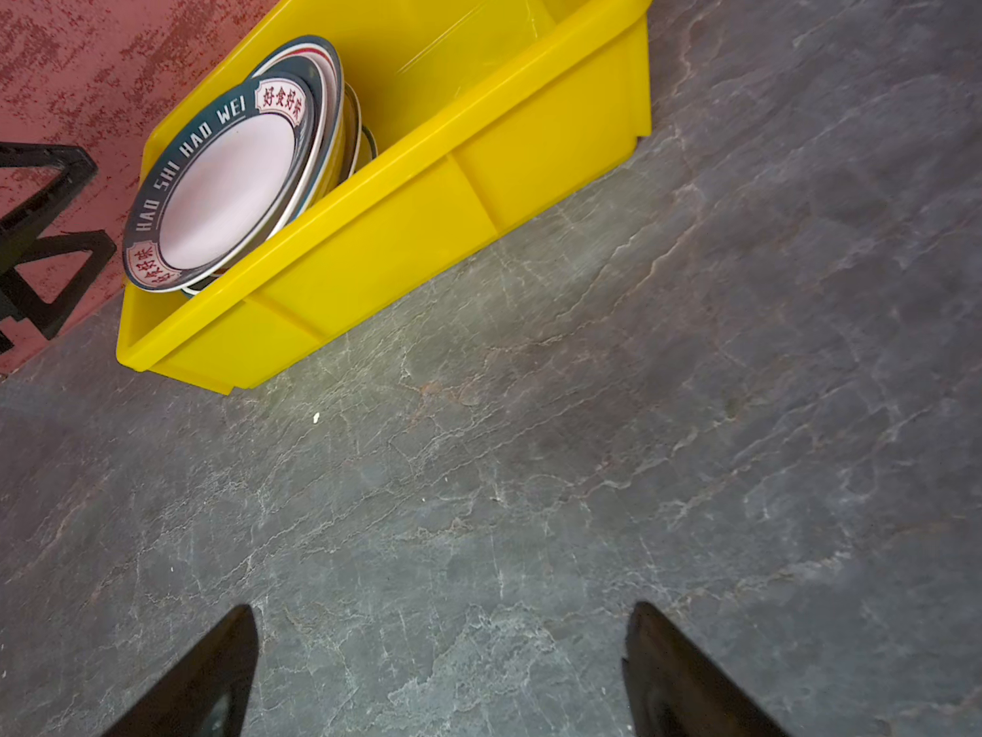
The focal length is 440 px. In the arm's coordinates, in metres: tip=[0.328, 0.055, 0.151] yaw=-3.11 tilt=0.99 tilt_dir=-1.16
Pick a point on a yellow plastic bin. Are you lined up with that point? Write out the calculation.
Yellow plastic bin: pixel (504, 91)
Where the gripper would land if lowered vertically: (583, 618)
Offset right in the image ≈ 0.015 m, after correcting for the viewing angle (in raw pixels, the point is left of the landing spot)
Offset up in the image ≈ 0.199 m
Image right, in the arm's axes = (cos(yaw), sin(yaw)) = (cos(-3.11), sin(-3.11)) = (-1.000, -0.032)
Image up, in the arm's axes = (-sin(yaw), cos(yaw)) = (0.032, -1.000)
Move = offset right × image right + offset up × image up = 0.015 × (-1.000, -0.032) + 0.199 × (0.032, -1.000) = (-0.009, -0.199) m
New position = tip + move = (0.328, 0.055) + (-0.009, -0.199) = (0.319, -0.144) m
Distance to move = √((-0.009)² + (-0.199)²) = 0.199 m
Lined up (within 0.02 m)? 0.199 ≥ 0.02, so no
